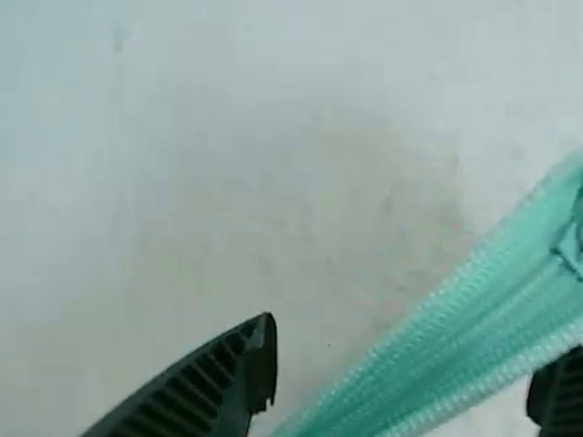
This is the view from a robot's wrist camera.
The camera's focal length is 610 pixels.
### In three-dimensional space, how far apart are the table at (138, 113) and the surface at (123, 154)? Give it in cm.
Best guess: 2.8 cm.

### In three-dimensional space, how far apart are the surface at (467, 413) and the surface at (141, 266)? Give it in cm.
Best guess: 20.8 cm.

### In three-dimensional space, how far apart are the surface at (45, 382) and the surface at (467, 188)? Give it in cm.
Best guess: 28.2 cm.

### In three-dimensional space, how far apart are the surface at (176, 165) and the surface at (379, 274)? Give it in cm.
Best guess: 14.8 cm.

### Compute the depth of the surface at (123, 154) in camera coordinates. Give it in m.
It's roughly 0.399 m from the lens.

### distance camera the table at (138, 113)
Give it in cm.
Around 40.0 cm.

